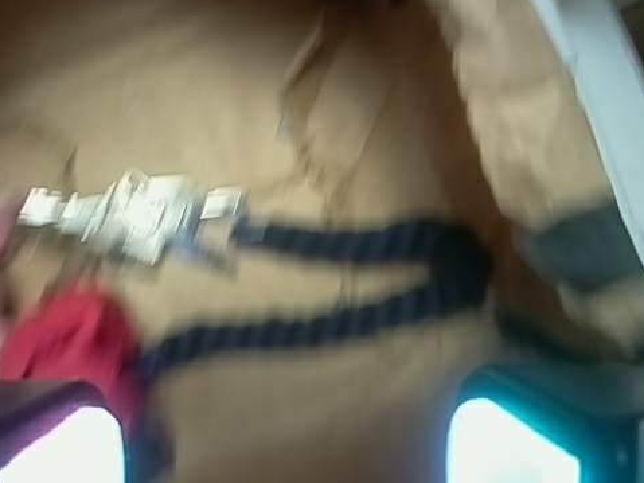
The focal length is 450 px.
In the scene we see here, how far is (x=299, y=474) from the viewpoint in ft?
0.60

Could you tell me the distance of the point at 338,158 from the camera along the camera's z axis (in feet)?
0.66

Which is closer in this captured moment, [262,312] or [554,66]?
[554,66]

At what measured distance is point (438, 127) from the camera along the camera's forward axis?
198 mm

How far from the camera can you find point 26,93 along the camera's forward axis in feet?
0.57

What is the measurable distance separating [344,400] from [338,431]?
0.044ft

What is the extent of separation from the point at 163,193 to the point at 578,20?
21.8 centimetres

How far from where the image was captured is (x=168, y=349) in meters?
0.18

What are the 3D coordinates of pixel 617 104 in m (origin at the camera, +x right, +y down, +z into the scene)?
(0.148, -0.068, 0.226)

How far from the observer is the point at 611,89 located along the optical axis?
225mm

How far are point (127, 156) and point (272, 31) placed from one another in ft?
0.28

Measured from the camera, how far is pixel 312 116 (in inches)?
7.80

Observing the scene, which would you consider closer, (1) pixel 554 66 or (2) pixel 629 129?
(1) pixel 554 66

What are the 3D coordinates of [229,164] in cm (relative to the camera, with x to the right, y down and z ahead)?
(-4.1, -3.4, 19.6)

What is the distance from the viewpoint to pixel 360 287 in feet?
0.65

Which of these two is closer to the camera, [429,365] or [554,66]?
[554,66]
